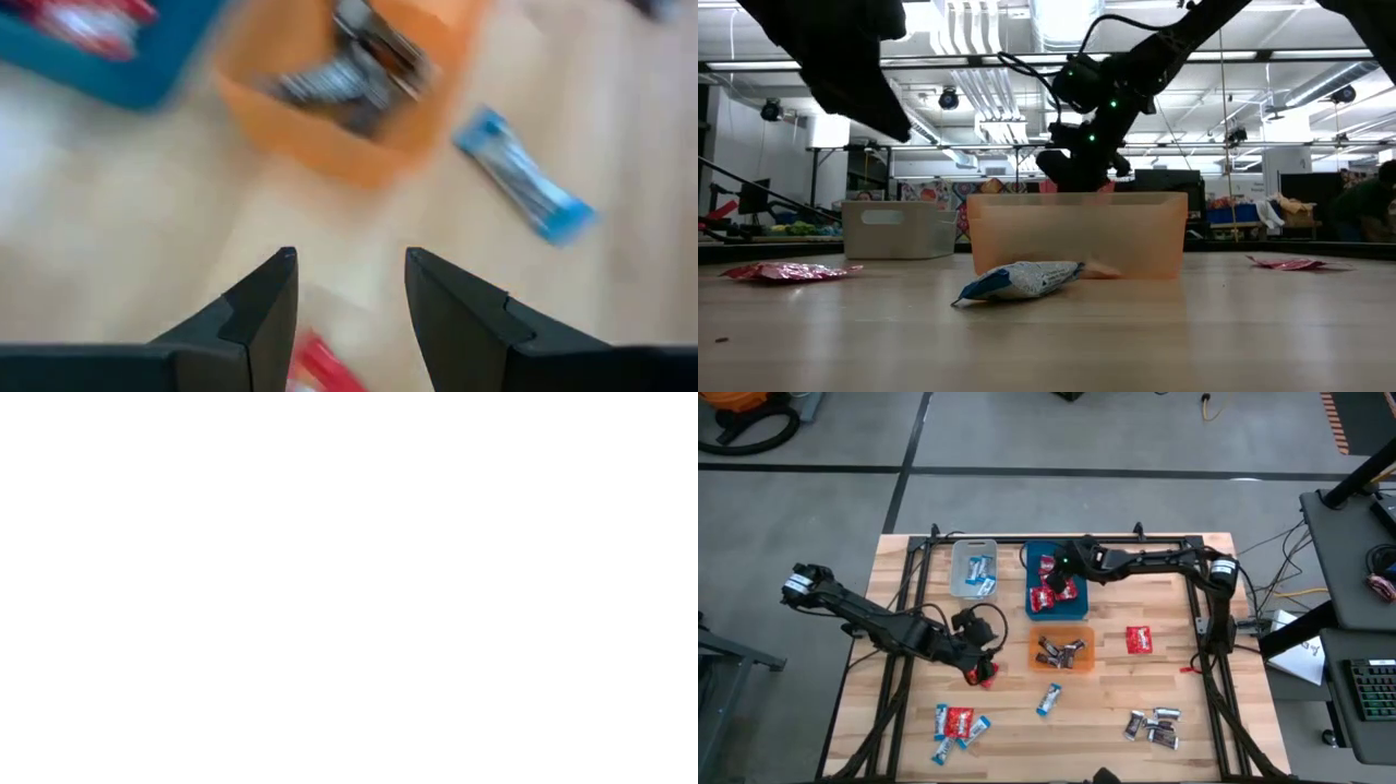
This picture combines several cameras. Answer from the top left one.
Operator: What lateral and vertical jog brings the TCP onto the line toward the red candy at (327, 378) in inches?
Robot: 0.2 left and 4.2 down
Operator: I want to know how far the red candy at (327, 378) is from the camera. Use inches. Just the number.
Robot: 8.1
